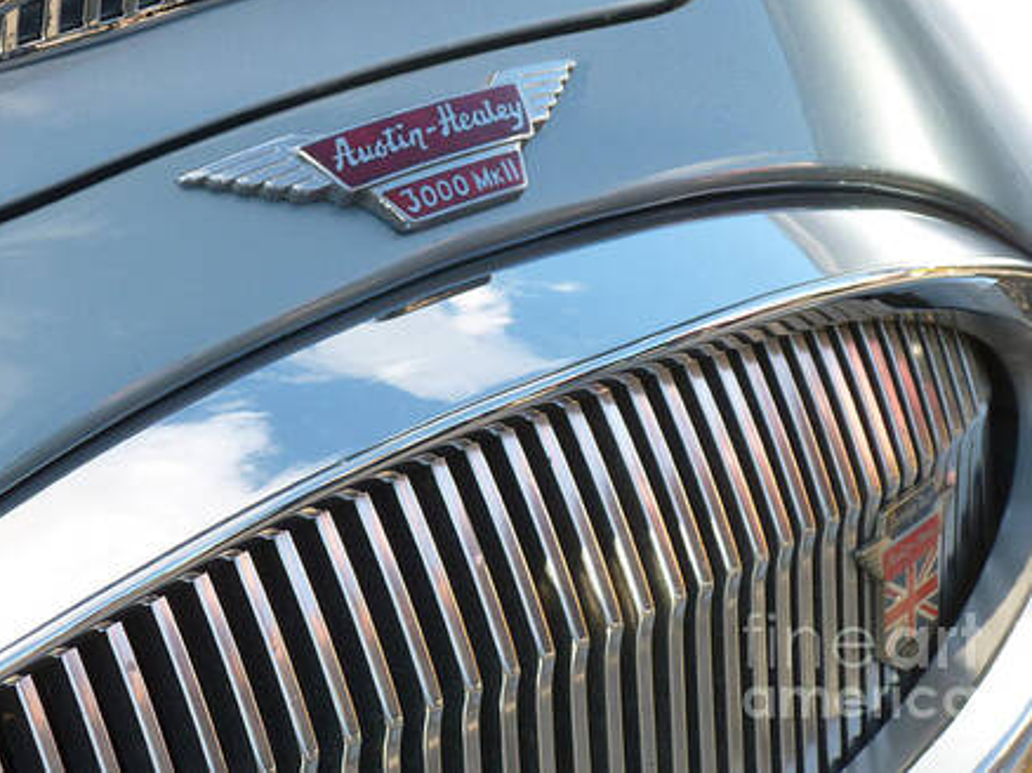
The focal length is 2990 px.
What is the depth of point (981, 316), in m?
1.413
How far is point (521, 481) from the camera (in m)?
1.233
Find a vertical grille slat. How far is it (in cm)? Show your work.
Location: (323, 658)
Opposite edges: (283, 533), (354, 764)
Apparent size = √((354 − 283)² + (764 − 533)²) = 242 px
Actual size ≈ 9.6 cm
Depth = focal length × actual size / apparent size = 2990 × 9.6 / 242 = 118.6 cm
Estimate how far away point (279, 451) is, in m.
1.175
